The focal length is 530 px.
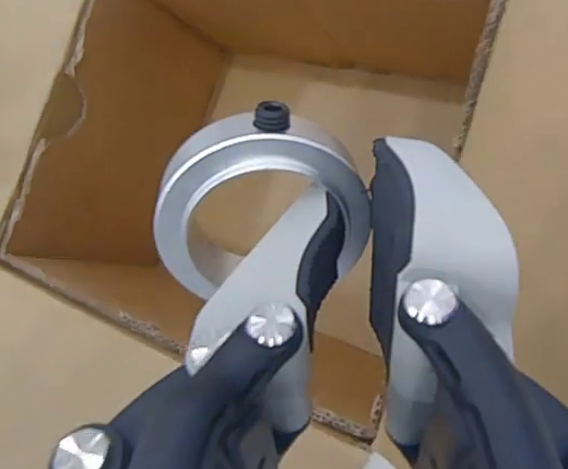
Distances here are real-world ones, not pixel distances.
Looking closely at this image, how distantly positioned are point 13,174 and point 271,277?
347mm

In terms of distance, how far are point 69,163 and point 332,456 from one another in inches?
11.55

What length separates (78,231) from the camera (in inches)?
17.08

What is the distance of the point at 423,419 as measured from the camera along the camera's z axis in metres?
0.086

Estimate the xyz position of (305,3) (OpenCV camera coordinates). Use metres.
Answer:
(0.010, -0.153, 0.338)

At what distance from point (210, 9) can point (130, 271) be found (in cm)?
22.3

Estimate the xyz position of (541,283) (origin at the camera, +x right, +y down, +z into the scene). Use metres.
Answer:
(0.088, 0.019, 0.172)

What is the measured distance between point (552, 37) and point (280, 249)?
0.155m

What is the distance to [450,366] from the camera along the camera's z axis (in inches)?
2.91

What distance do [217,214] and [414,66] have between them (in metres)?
0.223

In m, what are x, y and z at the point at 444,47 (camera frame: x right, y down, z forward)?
(0.103, -0.123, 0.327)

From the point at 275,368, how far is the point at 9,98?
1.326 ft

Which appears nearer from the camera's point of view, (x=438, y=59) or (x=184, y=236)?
(x=184, y=236)

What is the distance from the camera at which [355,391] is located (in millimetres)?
294

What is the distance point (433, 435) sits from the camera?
0.268ft

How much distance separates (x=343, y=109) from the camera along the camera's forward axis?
43.4 centimetres

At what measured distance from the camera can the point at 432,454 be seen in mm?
83

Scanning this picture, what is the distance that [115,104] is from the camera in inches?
16.81

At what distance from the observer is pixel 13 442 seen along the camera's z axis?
1.057 feet
